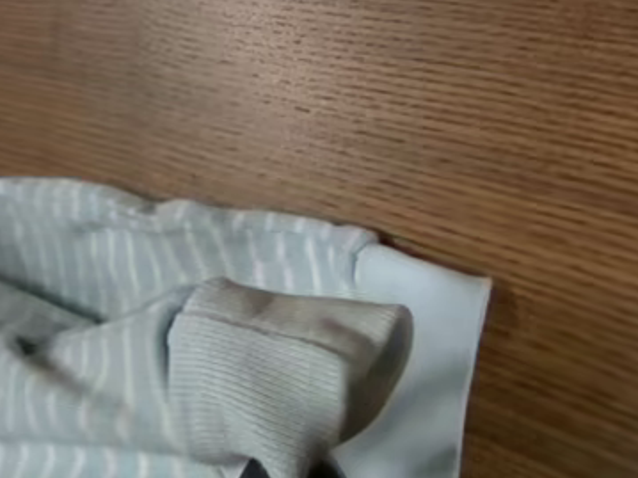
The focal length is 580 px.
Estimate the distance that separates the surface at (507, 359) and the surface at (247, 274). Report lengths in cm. The distance separating the surface at (507, 359) and the surface at (247, 274) is roughly 8.0 centimetres.
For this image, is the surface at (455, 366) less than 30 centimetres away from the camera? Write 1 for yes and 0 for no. 1
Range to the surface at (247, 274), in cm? From where the picture was taken, the surface at (247, 274) is about 17.9 centimetres away.
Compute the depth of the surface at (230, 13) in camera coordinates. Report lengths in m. The surface at (230, 13) sits 0.173 metres from the camera.
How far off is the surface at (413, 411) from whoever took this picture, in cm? The surface at (413, 411) is at a depth of 16.4 centimetres.
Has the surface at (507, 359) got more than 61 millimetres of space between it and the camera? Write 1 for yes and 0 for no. 1
